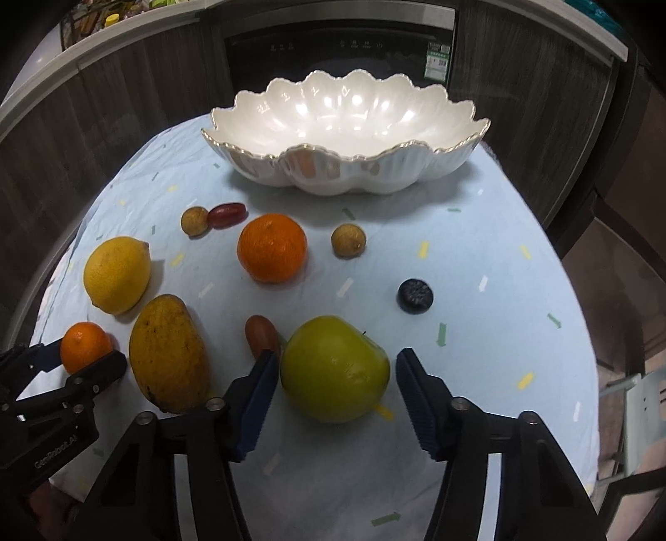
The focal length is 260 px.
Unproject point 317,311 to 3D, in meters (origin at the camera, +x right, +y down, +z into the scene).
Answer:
(-0.012, 0.015, 0.153)

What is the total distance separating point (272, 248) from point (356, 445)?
0.378 ft

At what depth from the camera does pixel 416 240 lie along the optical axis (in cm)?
18.0

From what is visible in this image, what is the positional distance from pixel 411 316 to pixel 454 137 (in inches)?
7.90

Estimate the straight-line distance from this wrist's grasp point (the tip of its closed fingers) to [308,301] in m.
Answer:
0.043

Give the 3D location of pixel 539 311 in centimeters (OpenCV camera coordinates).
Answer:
(14.5, 1.8, 14.2)

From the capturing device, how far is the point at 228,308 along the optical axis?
6.14 inches

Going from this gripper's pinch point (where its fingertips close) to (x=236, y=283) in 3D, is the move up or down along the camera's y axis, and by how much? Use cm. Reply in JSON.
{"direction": "up", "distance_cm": 3.9}

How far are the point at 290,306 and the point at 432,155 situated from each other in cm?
13.3

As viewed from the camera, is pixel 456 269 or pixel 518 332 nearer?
pixel 518 332

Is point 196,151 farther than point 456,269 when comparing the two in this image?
Yes

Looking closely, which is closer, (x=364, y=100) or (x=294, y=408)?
(x=294, y=408)

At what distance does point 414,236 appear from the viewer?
183mm

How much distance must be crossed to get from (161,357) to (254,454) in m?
0.067

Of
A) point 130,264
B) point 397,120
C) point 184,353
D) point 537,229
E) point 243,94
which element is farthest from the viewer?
point 397,120

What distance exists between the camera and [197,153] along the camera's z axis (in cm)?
28.2

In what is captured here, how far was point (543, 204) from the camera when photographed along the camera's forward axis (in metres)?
0.433

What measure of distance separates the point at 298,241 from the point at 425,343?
0.312ft

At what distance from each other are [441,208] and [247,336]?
178 mm

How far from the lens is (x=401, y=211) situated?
19.8 centimetres

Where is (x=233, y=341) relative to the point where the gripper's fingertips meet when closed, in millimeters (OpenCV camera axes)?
(-64, -3, 14)

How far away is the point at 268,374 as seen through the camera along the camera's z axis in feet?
0.325

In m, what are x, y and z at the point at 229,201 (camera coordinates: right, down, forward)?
(-0.101, -0.079, 0.217)

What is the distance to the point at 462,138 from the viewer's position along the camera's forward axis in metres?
0.200

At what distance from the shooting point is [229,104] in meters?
0.589

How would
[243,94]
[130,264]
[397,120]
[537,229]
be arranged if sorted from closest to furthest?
[130,264], [537,229], [243,94], [397,120]

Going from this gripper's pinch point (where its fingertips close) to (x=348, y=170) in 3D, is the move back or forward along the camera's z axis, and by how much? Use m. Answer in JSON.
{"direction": "forward", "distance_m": 0.021}
